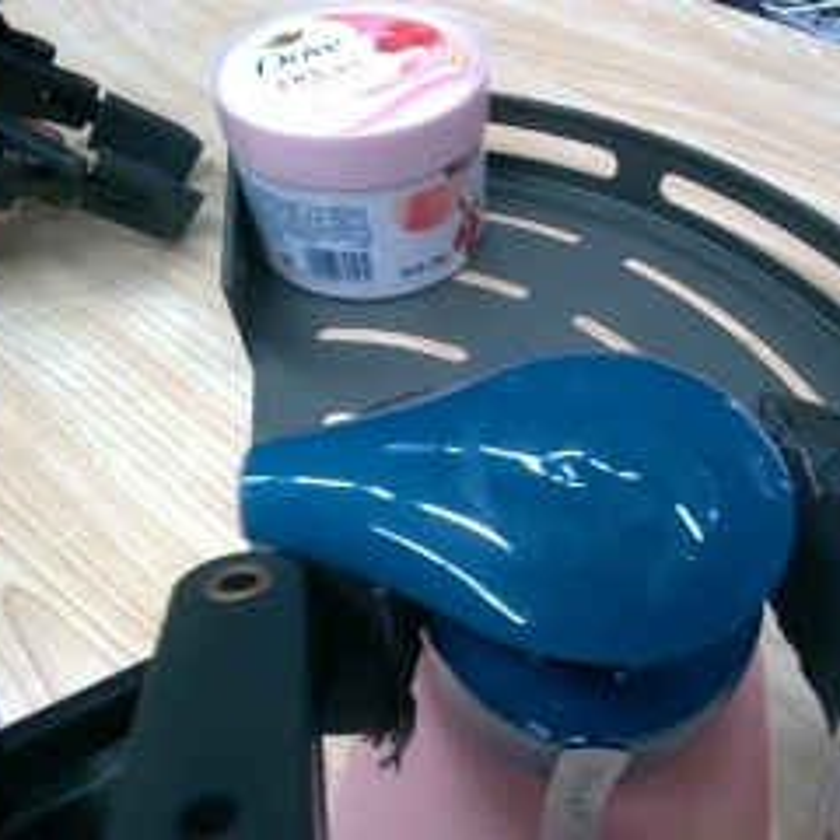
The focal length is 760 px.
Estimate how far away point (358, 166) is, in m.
0.242
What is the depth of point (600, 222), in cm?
32.4
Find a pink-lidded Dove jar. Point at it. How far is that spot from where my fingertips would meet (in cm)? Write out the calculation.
Where the fingertips would meet: at (580, 463), depth ≈ 11.2 cm
Pink-lidded Dove jar: at (348, 82), depth ≈ 25.5 cm
Forward = object depth - fingertip depth = 25.5 - 11.2 = 14.3 cm
Right of the fingertips ≈ -6.7 cm
Down from the fingertips ≈ -12.0 cm
Total distance = √(forward² + right² + down²) = √(14.3² + (-6.7)² + (-12.0)²) = 19.8 cm
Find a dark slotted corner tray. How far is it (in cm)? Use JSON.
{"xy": [561, 288], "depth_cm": 29.8}
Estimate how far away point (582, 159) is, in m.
0.358
